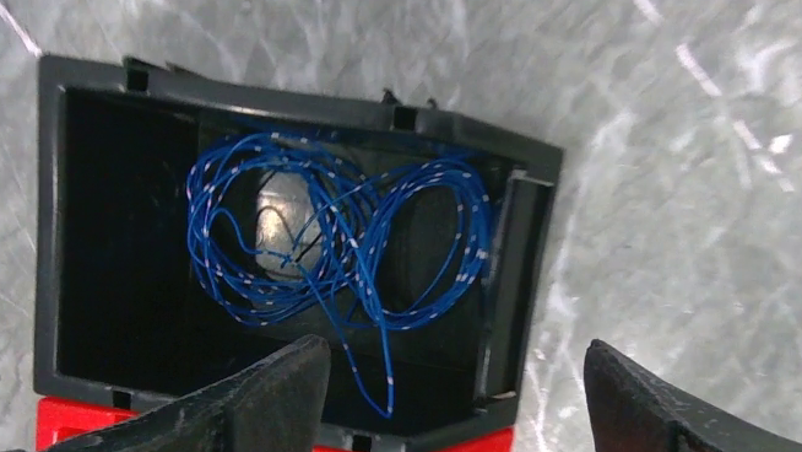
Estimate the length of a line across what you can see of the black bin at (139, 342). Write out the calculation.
Actual span: about 18.2 cm
Edge pixels: (39, 216), (531, 305)
Span in pixels = sqrt((531 - 39)^2 + (305 - 216)^2) = 500 px
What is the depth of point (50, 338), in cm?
18.8
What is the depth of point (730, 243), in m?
0.245
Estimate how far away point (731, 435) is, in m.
0.081
